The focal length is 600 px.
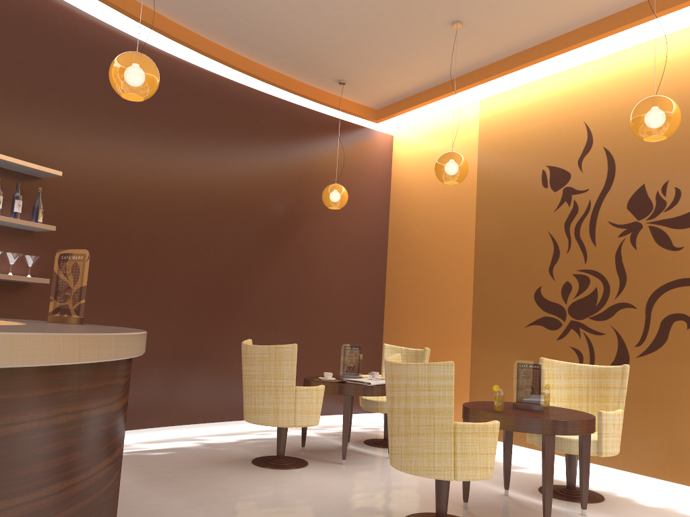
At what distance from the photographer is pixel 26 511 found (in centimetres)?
183

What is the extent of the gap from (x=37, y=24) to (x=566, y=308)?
17.3 feet

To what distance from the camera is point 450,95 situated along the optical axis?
6796mm

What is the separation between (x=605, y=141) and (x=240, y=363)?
4.31 metres

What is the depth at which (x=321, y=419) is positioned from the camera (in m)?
7.29

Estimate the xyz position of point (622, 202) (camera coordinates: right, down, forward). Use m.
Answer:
(2.50, -0.51, 5.37)

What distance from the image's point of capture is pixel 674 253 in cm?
495

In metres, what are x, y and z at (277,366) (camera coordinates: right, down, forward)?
(-0.53, 0.86, 4.77)

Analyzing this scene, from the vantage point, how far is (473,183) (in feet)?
22.5

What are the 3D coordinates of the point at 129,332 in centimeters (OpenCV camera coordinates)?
(-88, 30, 242)

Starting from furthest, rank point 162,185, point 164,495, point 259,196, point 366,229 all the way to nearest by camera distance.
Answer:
point 366,229
point 259,196
point 162,185
point 164,495

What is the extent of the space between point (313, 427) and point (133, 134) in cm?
376

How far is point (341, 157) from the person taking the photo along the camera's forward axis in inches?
298

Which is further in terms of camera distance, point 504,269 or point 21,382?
point 504,269

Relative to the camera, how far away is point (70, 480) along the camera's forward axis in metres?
2.03

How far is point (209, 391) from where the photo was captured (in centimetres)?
622

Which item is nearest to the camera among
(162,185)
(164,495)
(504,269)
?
(164,495)

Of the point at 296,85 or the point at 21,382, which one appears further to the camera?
the point at 296,85

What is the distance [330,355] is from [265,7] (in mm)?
3977

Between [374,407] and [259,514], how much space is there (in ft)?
8.07

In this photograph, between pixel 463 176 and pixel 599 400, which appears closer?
pixel 599 400

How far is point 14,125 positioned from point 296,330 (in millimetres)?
3616

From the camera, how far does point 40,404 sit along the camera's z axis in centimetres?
188
